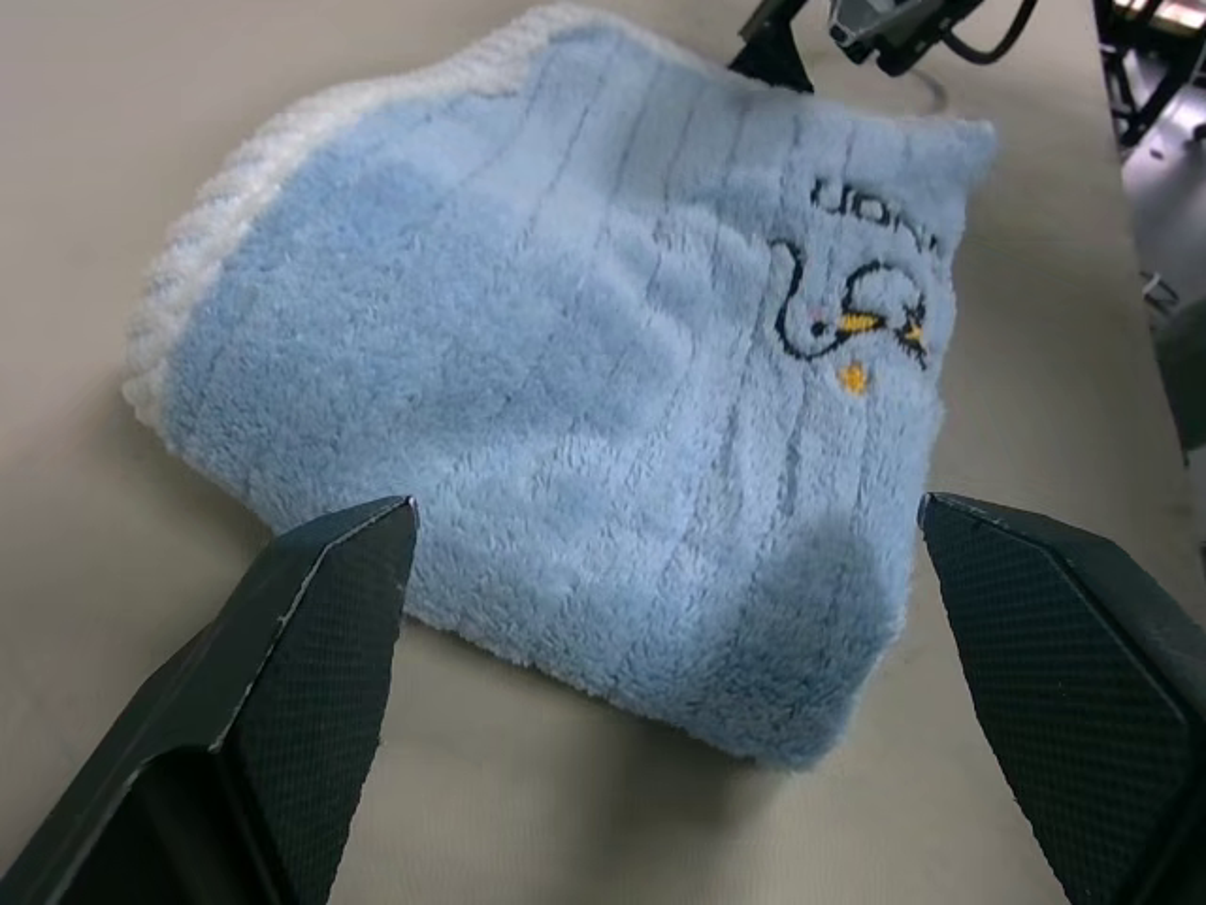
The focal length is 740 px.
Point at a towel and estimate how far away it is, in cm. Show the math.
Location: (568, 342)
Opposite edges: (170, 238), (930, 459)
Size in pixels = √((930 − 170)² + (459 − 238)²) = 791 px
Actual size ≈ 12.4 cm
Distance from the camera = focal length × actual size / size in pixels = 740 × 12.4 / 791 = 11.6 cm
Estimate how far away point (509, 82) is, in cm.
16.3
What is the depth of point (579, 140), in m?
0.158
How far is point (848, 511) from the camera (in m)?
0.113
